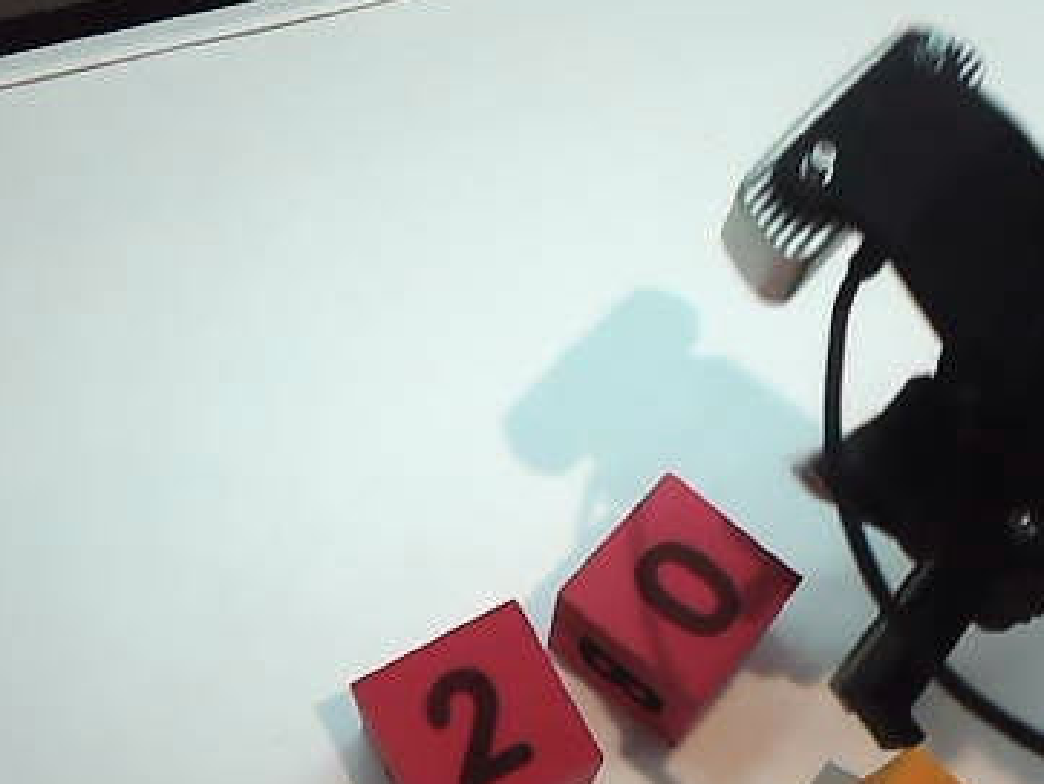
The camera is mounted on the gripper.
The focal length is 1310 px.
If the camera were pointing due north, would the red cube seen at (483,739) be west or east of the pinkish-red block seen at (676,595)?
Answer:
West.
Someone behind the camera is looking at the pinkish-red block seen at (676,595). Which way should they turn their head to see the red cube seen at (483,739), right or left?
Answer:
Left.
